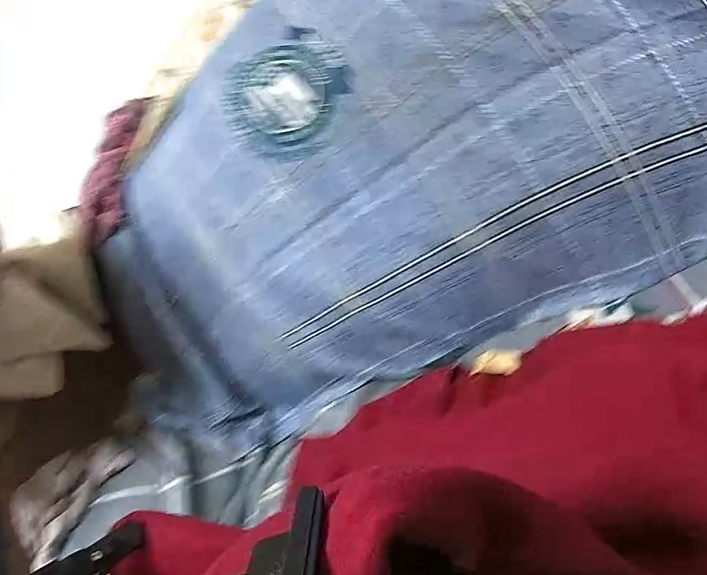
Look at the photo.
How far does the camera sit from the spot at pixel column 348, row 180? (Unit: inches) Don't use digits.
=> seventeen inches
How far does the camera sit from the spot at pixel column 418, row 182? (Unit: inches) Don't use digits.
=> sixteen inches
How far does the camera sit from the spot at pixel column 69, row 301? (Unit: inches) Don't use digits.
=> twenty-seven inches
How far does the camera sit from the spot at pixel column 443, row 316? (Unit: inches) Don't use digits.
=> seventeen inches
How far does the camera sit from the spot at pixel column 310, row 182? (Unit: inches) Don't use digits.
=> eighteen inches
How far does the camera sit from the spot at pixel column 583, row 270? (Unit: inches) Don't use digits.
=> fourteen inches
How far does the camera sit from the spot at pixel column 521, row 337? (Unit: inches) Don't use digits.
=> fifteen inches
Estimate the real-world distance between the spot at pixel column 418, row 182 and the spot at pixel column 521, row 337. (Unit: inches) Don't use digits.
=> seven inches
